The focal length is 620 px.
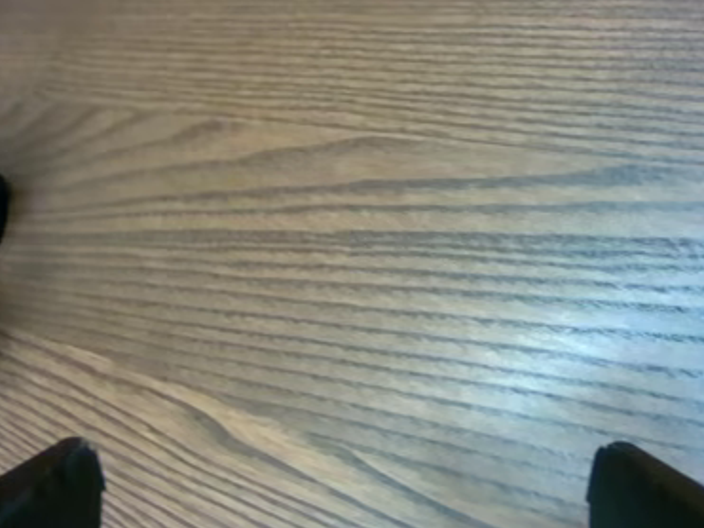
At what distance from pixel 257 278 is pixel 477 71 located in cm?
12.2

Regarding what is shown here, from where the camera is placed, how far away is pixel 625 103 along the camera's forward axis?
0.217m

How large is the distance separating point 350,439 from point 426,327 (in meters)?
0.049

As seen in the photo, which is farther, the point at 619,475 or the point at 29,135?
the point at 29,135

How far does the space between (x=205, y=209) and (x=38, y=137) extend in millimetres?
130

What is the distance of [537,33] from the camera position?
23.6 cm

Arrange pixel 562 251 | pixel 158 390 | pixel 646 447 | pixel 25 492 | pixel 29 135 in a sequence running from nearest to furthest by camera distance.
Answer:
pixel 25 492, pixel 646 447, pixel 562 251, pixel 158 390, pixel 29 135

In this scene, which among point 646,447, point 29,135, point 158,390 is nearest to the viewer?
point 646,447

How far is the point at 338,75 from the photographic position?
0.267 m

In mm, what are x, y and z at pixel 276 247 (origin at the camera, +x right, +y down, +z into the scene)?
(-32, -7, 258)

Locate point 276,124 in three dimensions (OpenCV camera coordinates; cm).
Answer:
(-3.4, -6.2, 27.4)

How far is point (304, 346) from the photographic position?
241 millimetres

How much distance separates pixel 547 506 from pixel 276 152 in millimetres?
173

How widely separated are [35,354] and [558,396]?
239 mm

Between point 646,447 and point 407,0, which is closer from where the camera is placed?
point 646,447

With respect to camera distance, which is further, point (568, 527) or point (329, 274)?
point (329, 274)

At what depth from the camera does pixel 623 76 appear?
8.64 inches

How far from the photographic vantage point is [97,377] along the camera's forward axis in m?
0.277

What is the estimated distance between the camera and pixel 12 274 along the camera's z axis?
1.035 feet

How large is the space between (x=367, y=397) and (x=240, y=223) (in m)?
0.095

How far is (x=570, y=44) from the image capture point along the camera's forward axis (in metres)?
0.230

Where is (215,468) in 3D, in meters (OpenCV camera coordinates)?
(-0.054, 0.080, 0.243)

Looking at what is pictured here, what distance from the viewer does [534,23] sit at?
0.238 metres
